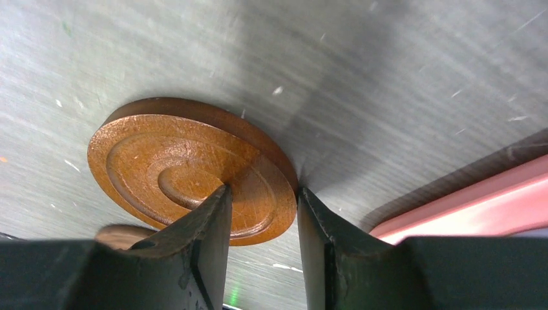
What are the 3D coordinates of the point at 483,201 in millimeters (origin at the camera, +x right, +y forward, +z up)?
(86, 112, -17)

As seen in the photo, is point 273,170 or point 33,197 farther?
point 33,197

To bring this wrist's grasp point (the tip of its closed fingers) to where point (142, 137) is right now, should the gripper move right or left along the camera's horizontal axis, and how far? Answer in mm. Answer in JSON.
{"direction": "left", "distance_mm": 54}

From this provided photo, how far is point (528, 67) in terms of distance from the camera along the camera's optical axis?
0.09 m

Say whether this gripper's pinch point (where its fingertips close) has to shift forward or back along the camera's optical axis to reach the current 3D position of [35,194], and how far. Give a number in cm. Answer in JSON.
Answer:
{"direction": "forward", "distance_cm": 4.8}

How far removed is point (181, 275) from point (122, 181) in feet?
0.37

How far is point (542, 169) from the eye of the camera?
0.330 feet

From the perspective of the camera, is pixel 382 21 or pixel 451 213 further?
pixel 451 213

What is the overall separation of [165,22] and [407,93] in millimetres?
86

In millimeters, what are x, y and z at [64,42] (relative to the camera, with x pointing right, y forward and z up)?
(-77, 104, 43)

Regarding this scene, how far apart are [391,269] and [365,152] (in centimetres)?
8.6

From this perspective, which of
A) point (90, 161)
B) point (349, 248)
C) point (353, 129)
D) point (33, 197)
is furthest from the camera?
point (33, 197)

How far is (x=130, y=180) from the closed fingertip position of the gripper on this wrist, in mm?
74

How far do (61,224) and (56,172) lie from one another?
87mm

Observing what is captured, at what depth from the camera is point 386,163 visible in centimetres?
12.4

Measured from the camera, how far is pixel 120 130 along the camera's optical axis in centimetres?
12.3

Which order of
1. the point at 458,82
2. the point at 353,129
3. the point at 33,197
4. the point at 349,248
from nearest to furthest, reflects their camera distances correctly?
the point at 349,248 < the point at 458,82 < the point at 353,129 < the point at 33,197

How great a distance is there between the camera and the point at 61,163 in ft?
0.54

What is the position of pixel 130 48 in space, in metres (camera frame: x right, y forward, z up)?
(-0.051, 0.102, 0.040)

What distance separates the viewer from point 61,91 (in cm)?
12.2

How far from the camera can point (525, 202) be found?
12.5 centimetres

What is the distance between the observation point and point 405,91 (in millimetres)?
97

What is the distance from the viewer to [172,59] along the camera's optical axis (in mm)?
102

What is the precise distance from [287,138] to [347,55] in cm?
4.4

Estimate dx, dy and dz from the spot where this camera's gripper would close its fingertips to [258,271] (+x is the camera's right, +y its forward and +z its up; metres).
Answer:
(-0.008, 0.091, -0.079)

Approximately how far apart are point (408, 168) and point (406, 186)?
1.3 cm
